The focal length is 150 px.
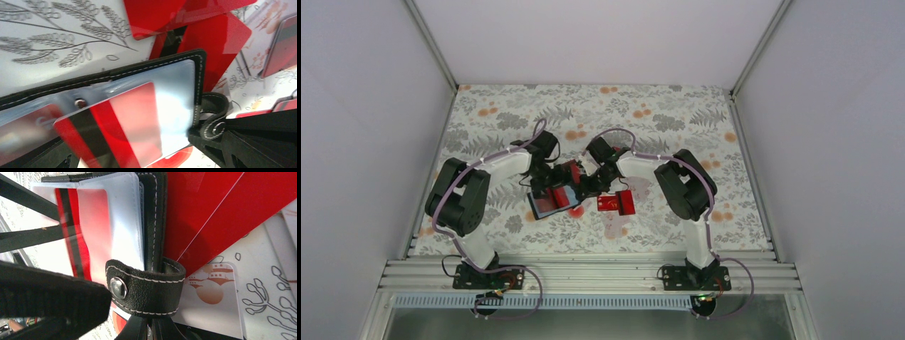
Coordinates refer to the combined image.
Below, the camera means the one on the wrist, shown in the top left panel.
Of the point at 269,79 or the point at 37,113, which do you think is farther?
the point at 269,79

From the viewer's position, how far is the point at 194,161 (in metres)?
0.184

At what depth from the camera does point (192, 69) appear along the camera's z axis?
0.094 meters

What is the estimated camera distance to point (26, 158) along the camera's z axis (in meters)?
0.060

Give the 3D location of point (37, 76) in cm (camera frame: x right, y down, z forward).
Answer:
(-5.6, -0.3, 7.5)

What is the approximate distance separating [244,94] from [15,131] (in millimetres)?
179

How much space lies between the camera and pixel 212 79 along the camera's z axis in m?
0.118

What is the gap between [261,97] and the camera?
0.167 metres

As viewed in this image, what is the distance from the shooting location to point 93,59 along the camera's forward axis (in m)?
0.081

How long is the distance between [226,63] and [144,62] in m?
0.067

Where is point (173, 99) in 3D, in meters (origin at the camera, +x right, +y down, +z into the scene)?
(0.016, 0.011, 0.101)

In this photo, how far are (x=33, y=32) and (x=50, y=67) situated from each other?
0.018 meters

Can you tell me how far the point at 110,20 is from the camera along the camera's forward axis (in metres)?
0.075

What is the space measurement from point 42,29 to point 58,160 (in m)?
0.063

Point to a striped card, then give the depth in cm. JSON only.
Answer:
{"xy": [119, 130], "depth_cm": 9.3}

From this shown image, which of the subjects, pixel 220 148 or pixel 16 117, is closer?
pixel 16 117

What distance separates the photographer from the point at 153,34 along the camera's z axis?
84mm

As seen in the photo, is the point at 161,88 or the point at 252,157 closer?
the point at 252,157
